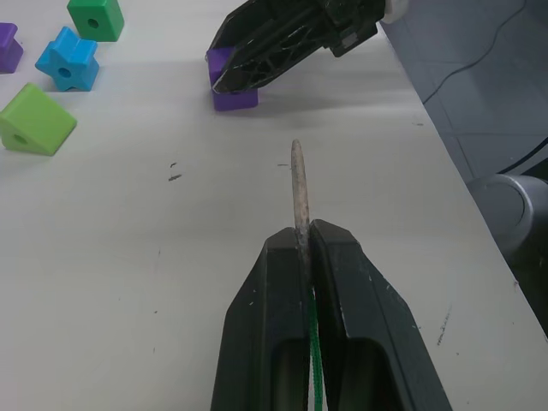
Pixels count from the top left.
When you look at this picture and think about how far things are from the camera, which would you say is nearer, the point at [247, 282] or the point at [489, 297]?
the point at [247, 282]
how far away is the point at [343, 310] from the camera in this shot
6.3 centimetres
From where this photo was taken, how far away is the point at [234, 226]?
17.4 centimetres
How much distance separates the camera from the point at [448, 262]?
16.4 centimetres
